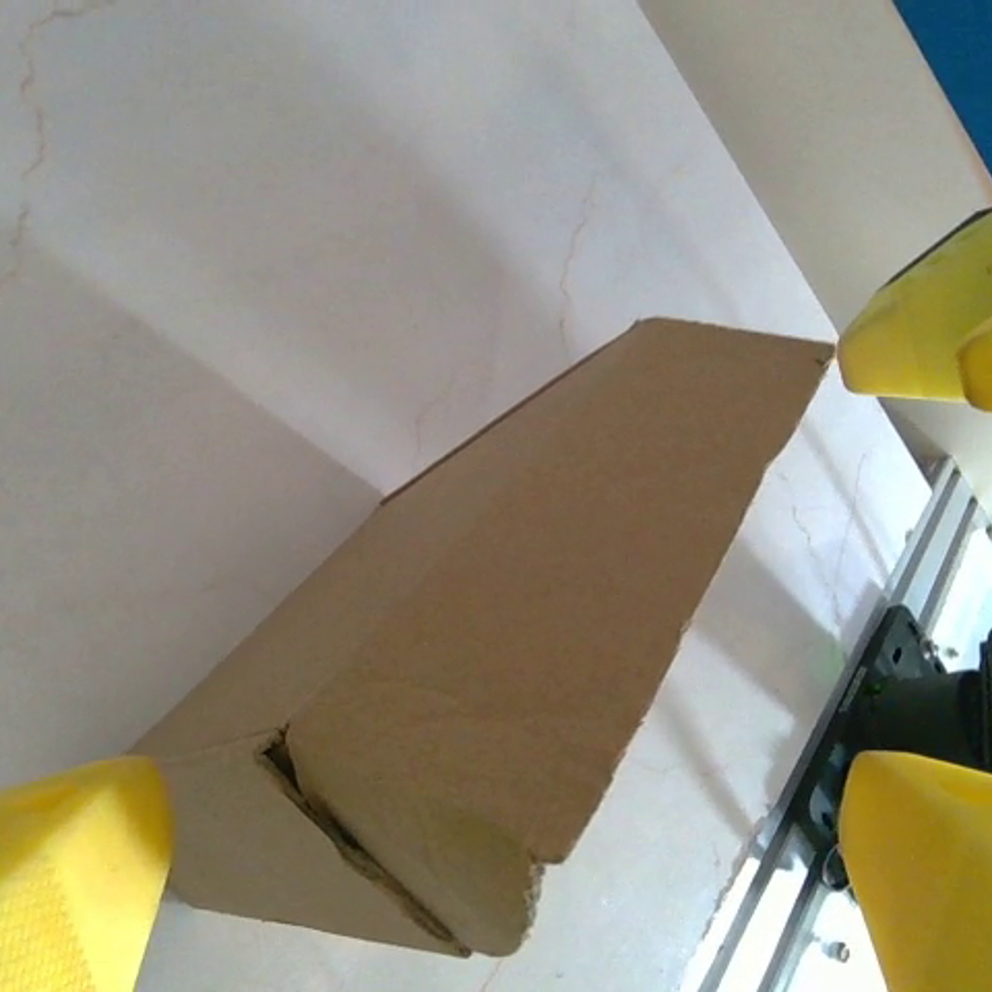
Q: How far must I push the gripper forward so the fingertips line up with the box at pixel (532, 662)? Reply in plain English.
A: Looking down the gripper's axis, the fingertips are behind the box at pixel (532, 662) by 1.3 in.
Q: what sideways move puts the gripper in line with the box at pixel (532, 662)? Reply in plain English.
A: Laterally, the box at pixel (532, 662) lies away from the gripper tips by 0.2 in right.
